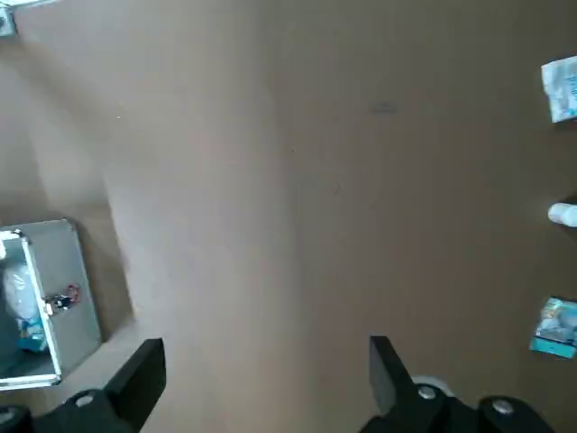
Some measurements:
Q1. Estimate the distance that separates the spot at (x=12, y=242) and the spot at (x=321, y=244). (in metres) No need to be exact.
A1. 0.56 m or so.

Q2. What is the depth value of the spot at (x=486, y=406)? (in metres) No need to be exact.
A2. Somewhere near 0.09 m.

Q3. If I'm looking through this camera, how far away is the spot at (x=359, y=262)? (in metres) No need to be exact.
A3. Its depth is about 0.60 m.

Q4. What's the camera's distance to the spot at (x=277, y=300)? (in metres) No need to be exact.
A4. About 0.62 m from the camera.

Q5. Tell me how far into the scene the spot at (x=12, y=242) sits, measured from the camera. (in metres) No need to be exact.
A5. Somewhere near 0.63 m.

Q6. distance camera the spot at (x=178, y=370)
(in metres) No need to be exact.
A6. The depth is 0.66 m.

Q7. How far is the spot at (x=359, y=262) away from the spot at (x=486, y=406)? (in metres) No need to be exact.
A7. It comes to 0.52 m.

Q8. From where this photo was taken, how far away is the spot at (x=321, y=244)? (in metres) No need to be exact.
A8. 0.60 m.

